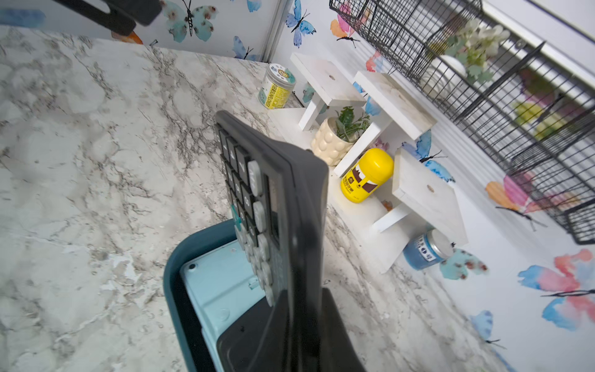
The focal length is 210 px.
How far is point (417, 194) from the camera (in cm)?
36.5
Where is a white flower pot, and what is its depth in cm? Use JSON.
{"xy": [329, 148], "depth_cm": 50.1}
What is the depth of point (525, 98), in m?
0.359
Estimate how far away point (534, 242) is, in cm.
40.1
